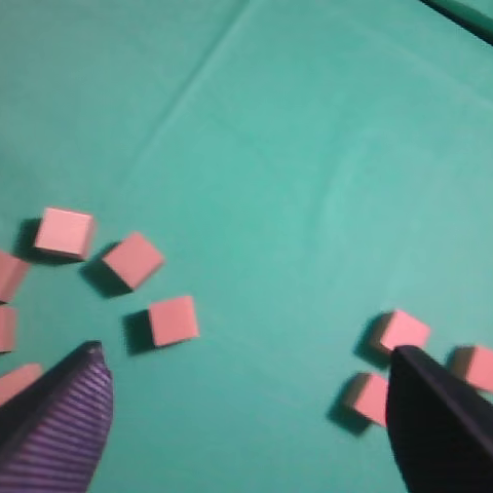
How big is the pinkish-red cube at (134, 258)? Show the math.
Physical size ≈ 3.2 cm
Opposite edges: (118, 275), (150, 243)
Apparent size = sqrt((150 - 118)^2 + (275 - 243)^2) = 45 px
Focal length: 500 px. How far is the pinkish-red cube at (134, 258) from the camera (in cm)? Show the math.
Depth = focal length * physical size / apparent size = 500 * 3.2 / 45 = 35.6 cm
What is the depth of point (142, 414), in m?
0.37
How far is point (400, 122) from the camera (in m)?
0.45
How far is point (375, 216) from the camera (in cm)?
42.8
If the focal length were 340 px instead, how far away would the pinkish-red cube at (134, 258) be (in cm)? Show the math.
Depth = focal length * physical size / apparent size = 340 * 3.2 / 45 = 24.2 cm
